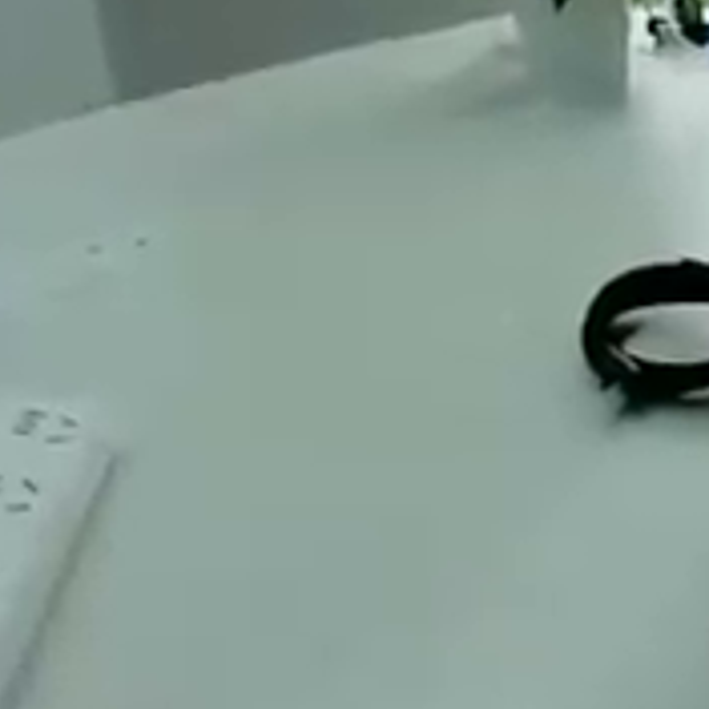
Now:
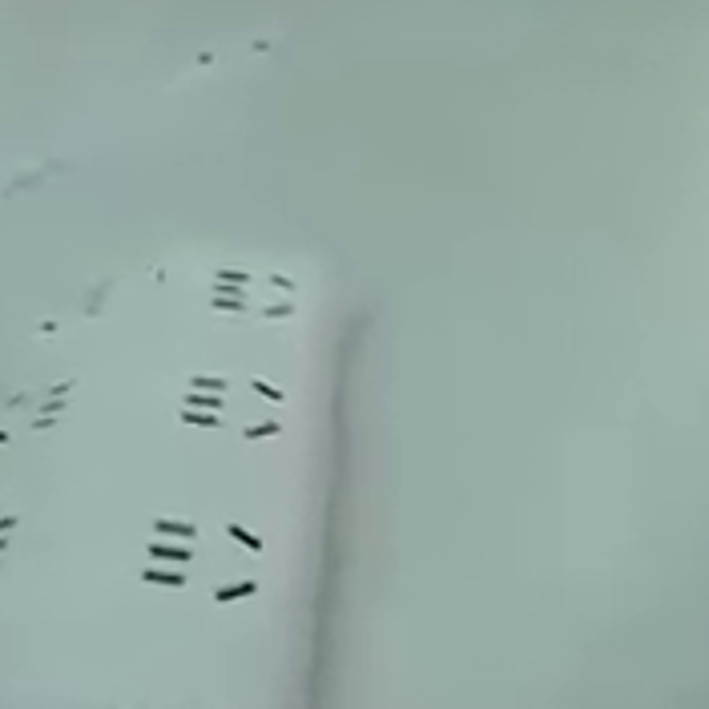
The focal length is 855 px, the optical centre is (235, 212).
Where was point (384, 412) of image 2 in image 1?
[131, 517]
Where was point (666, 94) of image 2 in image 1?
[450, 288]
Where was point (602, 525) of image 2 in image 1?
[252, 599]
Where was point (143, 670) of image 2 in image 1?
out of view
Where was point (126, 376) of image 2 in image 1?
out of view
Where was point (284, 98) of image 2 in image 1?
[144, 287]
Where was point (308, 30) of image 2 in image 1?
[186, 227]
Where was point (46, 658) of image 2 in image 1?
out of view
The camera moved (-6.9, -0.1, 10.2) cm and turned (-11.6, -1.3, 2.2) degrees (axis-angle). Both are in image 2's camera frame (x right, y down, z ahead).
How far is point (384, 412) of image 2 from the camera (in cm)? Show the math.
In image 1: (131, 517)
Lens distortion: too large to triangulate
Depth ≈ 22.4 cm
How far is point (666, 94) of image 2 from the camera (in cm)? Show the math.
In image 1: (450, 288)
Lens distortion: too large to triangulate
Depth ≈ 35.6 cm
